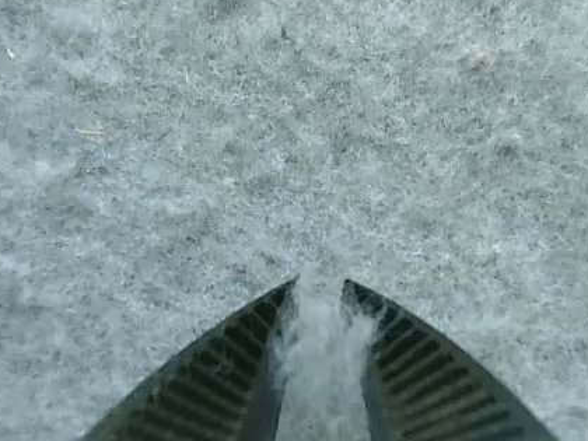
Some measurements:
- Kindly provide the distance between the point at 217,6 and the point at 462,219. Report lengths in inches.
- Around 3.0 inches.
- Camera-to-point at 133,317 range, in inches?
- About 5.7 inches from the camera.
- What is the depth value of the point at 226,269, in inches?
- It's about 5.6 inches away.
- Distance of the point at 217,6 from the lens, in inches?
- Around 5.8 inches.
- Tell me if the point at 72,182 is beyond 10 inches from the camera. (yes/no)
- no
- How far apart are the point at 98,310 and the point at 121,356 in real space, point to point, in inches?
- Around 0.4 inches, point to point.
